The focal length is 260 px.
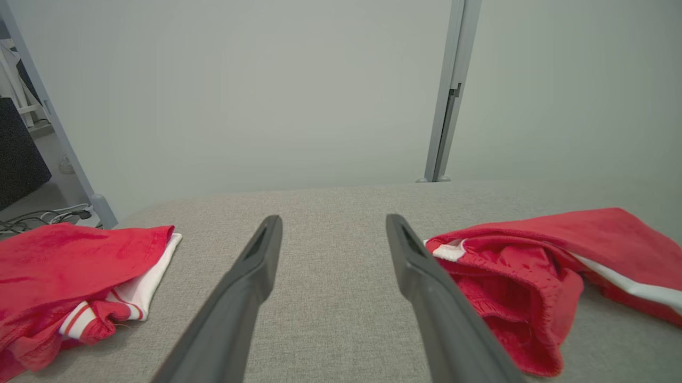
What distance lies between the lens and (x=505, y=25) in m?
0.60

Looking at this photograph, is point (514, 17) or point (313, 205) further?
point (514, 17)

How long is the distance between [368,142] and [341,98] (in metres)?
0.14

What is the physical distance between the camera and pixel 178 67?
0.59 meters

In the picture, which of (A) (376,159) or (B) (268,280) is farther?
(A) (376,159)

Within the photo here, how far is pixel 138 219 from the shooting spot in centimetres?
41.0

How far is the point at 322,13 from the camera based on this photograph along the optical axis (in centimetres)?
56.1

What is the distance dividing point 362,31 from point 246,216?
1.604 feet

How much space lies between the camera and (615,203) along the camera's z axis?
392mm

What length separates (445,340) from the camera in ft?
0.19

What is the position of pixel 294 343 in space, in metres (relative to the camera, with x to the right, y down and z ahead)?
(-0.038, 0.115, 0.212)

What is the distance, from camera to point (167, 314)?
0.783 ft

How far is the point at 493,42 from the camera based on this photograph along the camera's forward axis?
2.025 feet

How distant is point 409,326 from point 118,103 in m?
0.80

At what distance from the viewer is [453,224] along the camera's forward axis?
0.34 m

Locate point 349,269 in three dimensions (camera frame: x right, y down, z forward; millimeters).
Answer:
(9, 71, 279)

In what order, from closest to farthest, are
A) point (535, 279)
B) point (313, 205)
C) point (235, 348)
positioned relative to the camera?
point (235, 348) < point (535, 279) < point (313, 205)

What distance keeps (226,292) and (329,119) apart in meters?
0.65

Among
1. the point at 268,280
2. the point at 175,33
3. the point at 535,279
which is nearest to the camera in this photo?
the point at 268,280

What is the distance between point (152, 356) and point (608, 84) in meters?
1.09

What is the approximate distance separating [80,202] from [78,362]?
59.55 inches

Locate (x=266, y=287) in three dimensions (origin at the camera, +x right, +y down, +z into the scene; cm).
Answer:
(-2.4, 2.7, 8.2)

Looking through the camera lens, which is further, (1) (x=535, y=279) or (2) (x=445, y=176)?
(2) (x=445, y=176)
